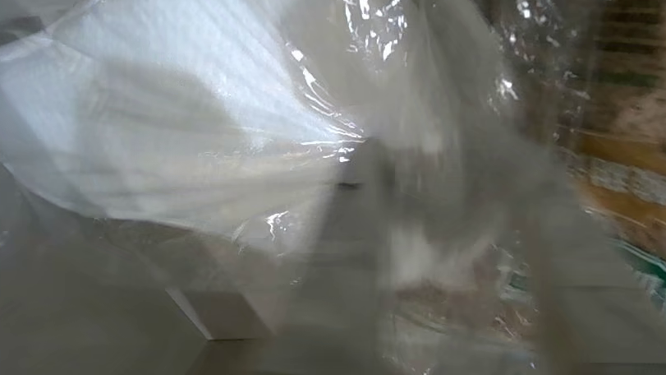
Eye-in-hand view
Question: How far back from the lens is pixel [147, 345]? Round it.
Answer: Approximately 13in

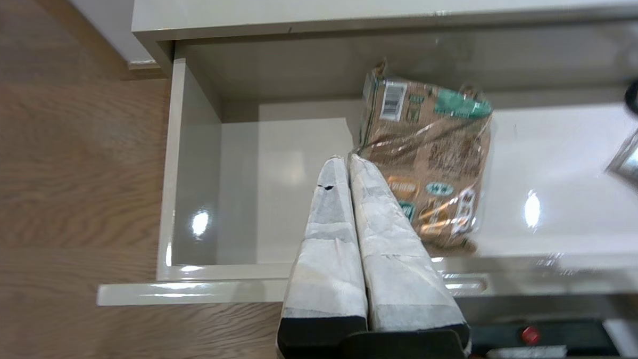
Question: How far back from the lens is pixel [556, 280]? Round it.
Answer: Approximately 12in

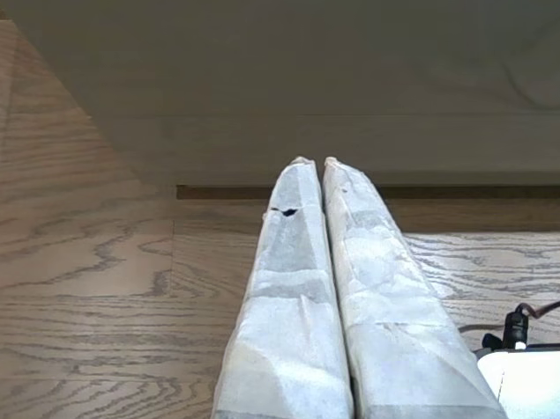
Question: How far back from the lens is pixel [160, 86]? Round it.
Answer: Approximately 22in

